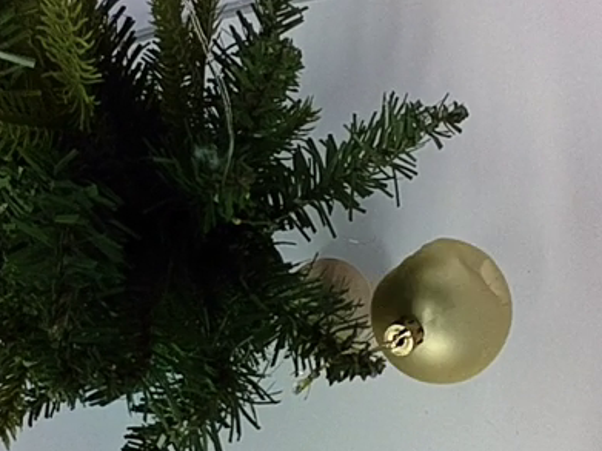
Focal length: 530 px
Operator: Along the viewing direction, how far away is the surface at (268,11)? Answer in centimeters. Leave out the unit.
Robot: 18.9
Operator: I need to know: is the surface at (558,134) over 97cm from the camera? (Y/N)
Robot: N.
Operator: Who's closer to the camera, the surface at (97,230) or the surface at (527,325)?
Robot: surface at (97,230)
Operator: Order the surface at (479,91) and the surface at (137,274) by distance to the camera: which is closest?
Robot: surface at (137,274)
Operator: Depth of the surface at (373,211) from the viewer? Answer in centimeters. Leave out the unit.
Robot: 44.5
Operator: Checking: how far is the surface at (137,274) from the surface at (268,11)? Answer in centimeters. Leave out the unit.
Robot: 10.9
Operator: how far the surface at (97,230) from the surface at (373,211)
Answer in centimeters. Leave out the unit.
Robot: 33.1
